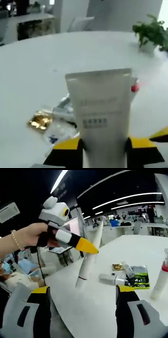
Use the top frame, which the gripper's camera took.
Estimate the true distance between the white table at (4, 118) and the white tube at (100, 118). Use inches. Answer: Estimated: 14.8 in.
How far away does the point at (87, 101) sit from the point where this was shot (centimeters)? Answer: It's 9.6 cm away.
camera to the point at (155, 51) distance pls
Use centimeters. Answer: Roughly 99.9 cm from the viewpoint.
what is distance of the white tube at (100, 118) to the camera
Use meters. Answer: Roughly 0.096 m from the viewpoint.
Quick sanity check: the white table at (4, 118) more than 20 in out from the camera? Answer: no
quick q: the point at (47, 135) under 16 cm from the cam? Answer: no
